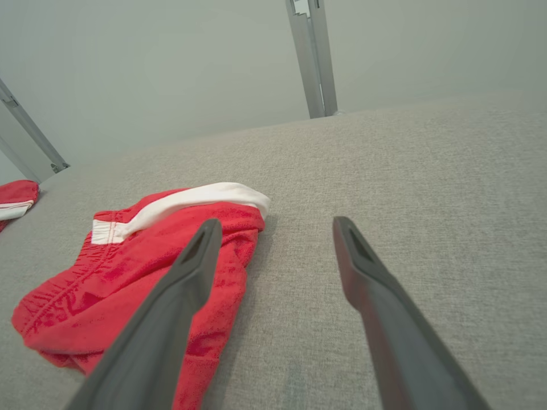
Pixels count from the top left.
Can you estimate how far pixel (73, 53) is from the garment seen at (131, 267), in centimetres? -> Around 87.1 cm, point to point.
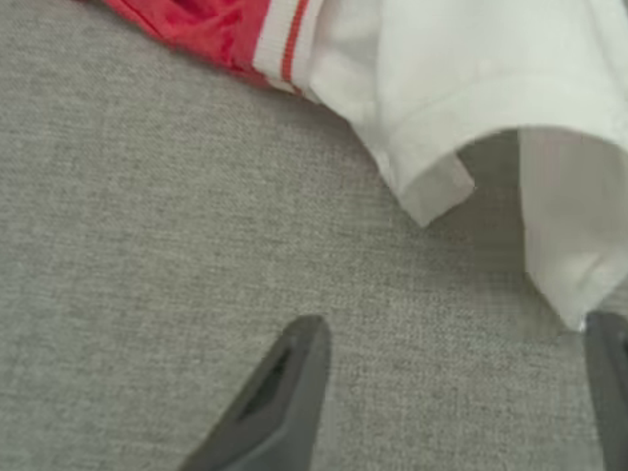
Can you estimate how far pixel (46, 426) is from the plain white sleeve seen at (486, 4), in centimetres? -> Around 11.8 cm, point to point.
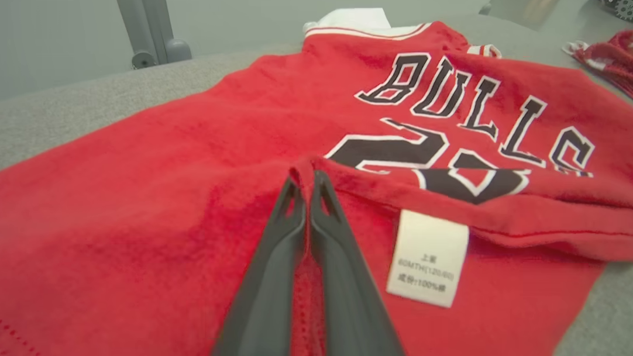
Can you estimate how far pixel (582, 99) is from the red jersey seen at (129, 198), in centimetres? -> Around 27.1 cm, point to point.
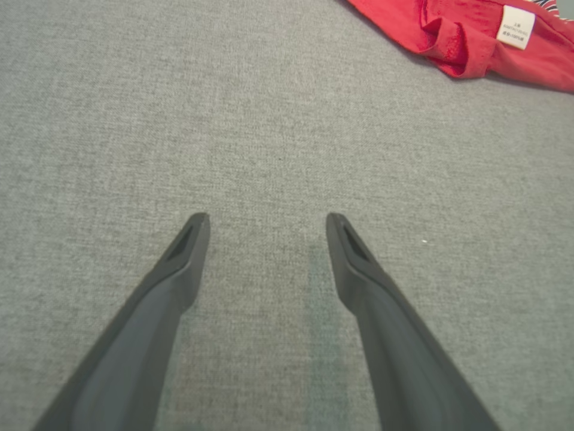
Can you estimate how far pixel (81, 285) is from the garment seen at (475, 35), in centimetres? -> Around 25.4 cm, point to point.
